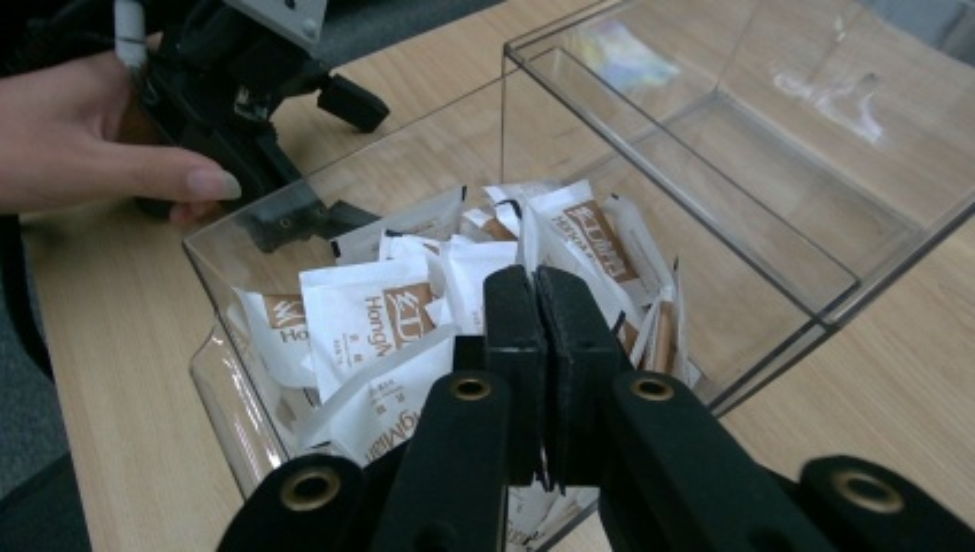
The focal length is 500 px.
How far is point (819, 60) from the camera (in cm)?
30.6
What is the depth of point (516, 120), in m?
0.224
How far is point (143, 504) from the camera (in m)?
0.218
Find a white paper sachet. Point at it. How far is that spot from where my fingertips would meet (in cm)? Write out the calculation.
Where the fingertips would meet: pixel (526, 304), depth ≈ 11.2 cm
White paper sachet: pixel (366, 300), depth ≈ 19.2 cm
Ahead = object depth - fingertip depth = 19.2 - 11.2 = 8.0 cm
Right of the fingertips ≈ -5.5 cm
Down from the fingertips ≈ 0.3 cm
Total distance = sqrt(ahead^2 + right^2 + down^2) = sqrt(8.0^2 + (-5.5)^2 + 0.3^2) = 9.7 cm
